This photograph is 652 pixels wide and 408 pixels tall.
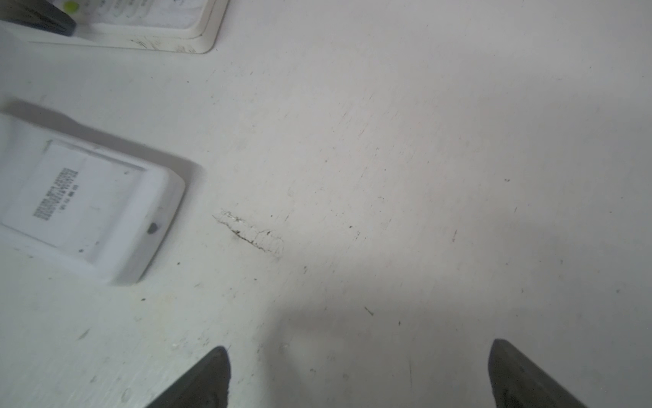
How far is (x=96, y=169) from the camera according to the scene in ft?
0.439

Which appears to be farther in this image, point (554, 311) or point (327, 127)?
point (327, 127)

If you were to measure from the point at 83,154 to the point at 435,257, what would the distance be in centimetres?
17.5

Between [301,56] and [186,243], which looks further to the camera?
[301,56]

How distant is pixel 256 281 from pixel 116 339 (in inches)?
2.53

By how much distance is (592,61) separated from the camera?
13.6 centimetres

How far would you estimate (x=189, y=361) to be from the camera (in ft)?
0.364

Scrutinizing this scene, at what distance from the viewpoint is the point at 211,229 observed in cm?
13.0

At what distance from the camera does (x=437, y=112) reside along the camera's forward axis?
0.447 ft

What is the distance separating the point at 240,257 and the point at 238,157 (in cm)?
5.0

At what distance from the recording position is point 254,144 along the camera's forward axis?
0.143 meters

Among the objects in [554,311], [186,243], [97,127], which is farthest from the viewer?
[97,127]

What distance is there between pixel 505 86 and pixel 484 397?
14.6 cm

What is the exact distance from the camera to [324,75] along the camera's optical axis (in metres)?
0.154

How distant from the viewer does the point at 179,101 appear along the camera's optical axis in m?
0.160

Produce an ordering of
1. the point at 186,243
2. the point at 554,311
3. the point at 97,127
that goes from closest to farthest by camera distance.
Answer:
1. the point at 554,311
2. the point at 186,243
3. the point at 97,127

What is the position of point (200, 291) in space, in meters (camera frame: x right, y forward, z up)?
(-0.056, 0.121, -0.038)

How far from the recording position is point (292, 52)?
16.3 centimetres

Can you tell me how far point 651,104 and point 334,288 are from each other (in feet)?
0.624

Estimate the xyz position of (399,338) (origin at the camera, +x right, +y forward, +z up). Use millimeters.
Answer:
(31, 102, -53)

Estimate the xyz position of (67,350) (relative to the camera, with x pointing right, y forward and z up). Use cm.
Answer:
(-11.2, 12.1, -6.0)

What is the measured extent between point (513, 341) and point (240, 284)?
0.119 meters
